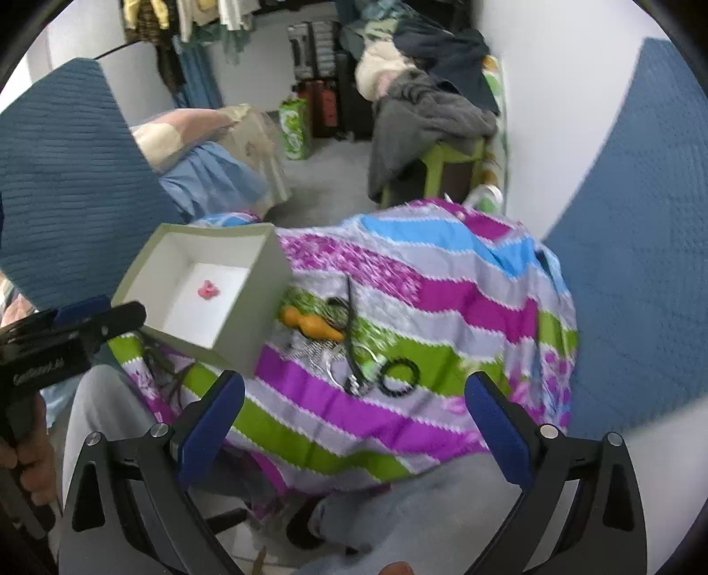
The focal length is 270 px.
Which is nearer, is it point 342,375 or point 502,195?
point 342,375

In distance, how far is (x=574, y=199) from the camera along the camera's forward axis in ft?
0.989

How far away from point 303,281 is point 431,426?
0.886 feet

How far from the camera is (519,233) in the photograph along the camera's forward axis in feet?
1.305

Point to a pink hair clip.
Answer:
(207,290)

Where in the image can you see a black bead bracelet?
[400,376]

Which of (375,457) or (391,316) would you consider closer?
(375,457)

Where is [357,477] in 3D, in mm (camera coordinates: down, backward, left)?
(248, -309, -7)

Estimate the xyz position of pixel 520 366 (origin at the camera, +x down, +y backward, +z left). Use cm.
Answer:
(9.3, -29.9, -22.0)

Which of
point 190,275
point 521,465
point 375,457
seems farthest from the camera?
point 190,275

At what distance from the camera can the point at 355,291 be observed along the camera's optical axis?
1.324 ft

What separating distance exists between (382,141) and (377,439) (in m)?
0.803

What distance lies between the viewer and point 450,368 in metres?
0.330

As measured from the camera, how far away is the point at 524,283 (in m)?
0.367

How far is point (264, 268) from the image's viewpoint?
32.7cm

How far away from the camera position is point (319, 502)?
45.0 cm

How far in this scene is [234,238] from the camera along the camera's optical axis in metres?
0.364

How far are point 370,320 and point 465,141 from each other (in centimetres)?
56.5

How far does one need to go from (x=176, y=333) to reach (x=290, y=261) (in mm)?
231
